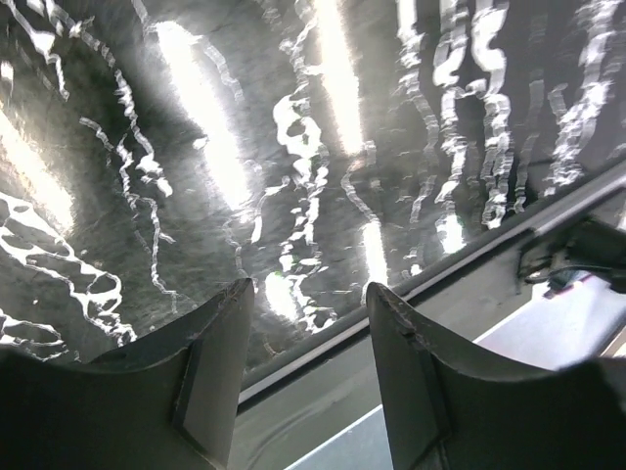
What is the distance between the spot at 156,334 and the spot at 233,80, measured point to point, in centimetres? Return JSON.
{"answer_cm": 16.8}

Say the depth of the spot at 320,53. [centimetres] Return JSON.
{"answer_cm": 23.0}

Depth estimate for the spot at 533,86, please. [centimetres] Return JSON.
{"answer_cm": 33.2}

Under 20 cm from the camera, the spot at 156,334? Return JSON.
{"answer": true}

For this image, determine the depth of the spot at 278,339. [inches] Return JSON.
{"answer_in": 12.8}

